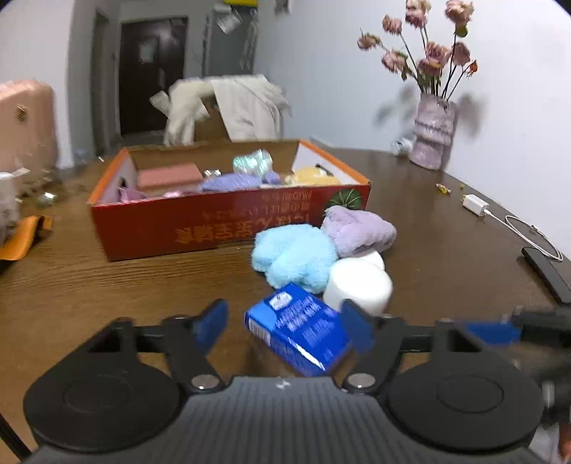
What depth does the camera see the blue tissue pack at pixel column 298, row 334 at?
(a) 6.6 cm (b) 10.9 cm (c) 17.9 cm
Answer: (c) 17.9 cm
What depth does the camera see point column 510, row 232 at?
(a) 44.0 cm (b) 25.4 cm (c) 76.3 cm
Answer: (a) 44.0 cm
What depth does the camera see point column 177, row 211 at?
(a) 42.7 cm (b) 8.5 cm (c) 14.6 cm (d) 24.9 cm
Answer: (d) 24.9 cm
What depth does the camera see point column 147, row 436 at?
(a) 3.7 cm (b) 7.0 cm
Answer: (a) 3.7 cm
